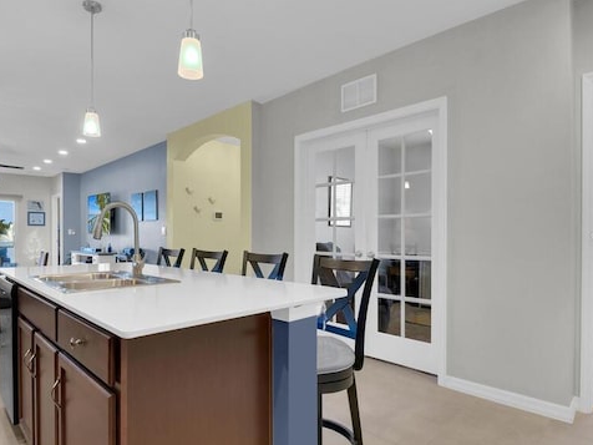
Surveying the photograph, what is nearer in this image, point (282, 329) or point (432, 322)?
point (282, 329)

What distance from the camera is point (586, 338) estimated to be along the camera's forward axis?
2.52 meters

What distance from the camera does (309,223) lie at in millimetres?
3921

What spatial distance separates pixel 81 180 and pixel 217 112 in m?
5.69

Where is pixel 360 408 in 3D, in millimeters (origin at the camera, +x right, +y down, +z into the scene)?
(391, 1157, 2469)

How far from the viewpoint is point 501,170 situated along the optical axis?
8.91 feet

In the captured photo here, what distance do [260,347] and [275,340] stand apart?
0.19 ft

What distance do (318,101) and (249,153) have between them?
37.0 inches

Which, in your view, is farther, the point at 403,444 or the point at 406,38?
the point at 406,38

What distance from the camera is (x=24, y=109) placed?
4535mm

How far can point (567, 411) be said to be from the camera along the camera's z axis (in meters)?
2.40

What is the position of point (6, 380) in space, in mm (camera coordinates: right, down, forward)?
(-1621, 883, 2064)

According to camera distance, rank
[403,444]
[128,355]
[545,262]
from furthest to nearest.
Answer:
1. [545,262]
2. [403,444]
3. [128,355]

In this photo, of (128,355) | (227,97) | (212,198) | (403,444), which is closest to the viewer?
(128,355)

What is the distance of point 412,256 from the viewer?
3231mm

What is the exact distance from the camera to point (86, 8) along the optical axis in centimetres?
254

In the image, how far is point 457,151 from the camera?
115 inches

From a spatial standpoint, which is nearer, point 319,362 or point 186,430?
point 186,430

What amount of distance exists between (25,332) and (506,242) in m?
2.80

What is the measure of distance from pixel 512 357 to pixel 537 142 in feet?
4.42

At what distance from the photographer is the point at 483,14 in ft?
9.24

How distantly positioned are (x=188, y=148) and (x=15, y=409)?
4.00 metres

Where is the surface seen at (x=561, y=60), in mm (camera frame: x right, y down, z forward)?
(1548, -951, 2520)
